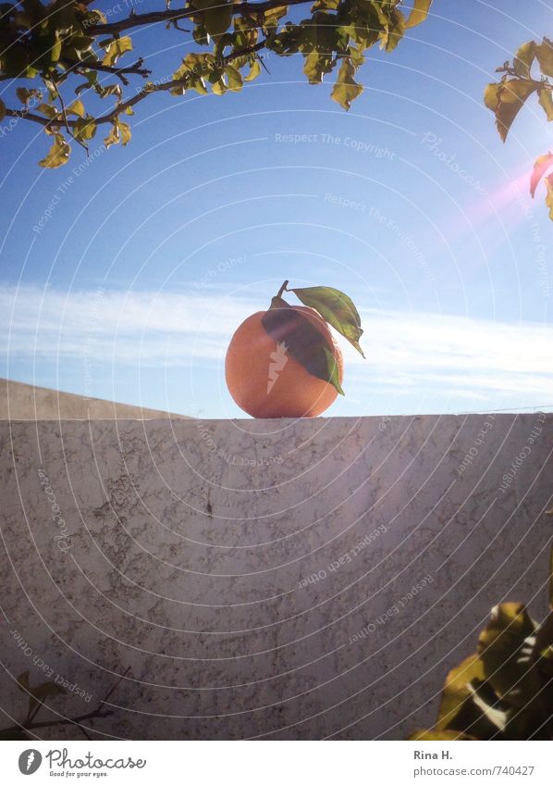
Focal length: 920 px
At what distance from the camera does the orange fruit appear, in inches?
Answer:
That's 23.4 inches.
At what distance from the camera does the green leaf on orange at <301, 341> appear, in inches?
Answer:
That's 23.3 inches.
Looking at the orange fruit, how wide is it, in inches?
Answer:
I'd estimate 3.0 inches.
